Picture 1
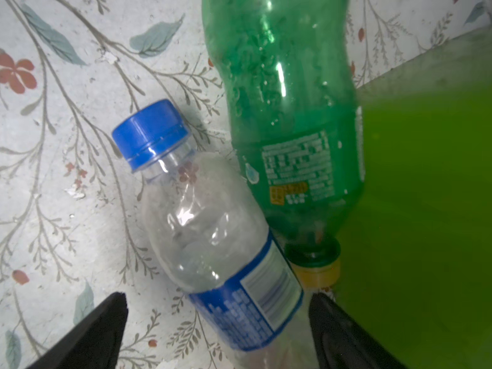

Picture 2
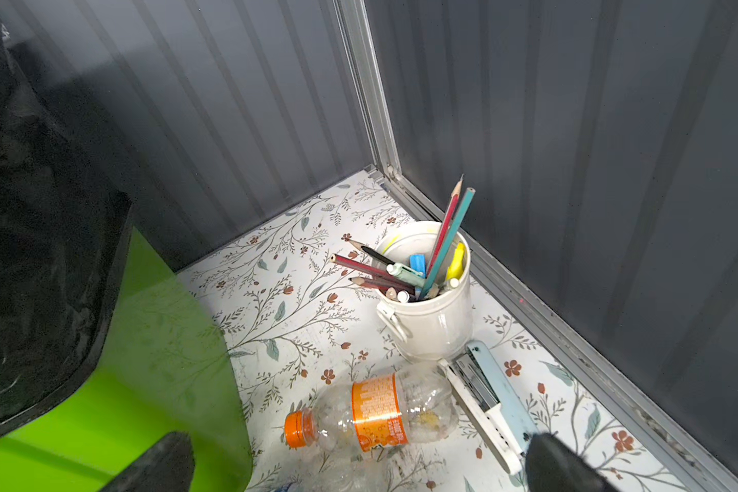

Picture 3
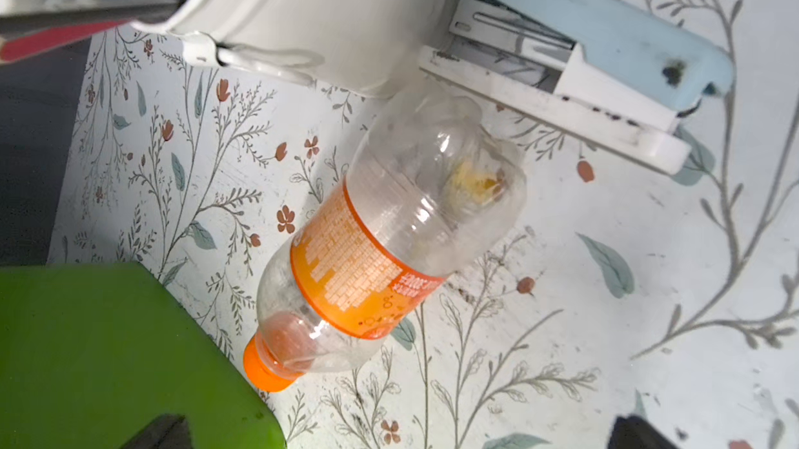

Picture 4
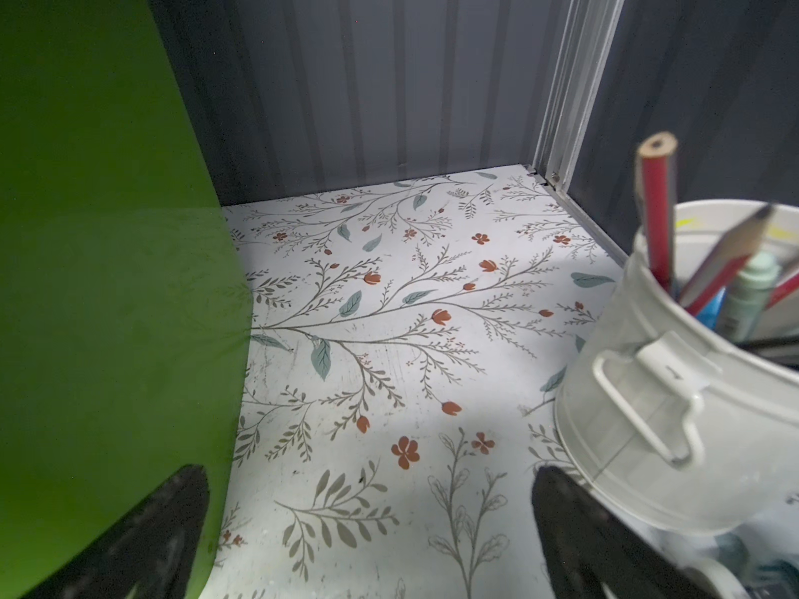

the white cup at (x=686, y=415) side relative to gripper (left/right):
right
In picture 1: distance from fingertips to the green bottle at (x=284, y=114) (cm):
8.1
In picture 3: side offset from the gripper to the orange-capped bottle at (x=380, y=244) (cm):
0.6 to the left
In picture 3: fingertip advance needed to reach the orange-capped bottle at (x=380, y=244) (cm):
6.7
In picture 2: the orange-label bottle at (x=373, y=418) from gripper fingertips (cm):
21.7
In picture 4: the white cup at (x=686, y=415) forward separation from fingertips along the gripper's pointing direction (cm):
1.5
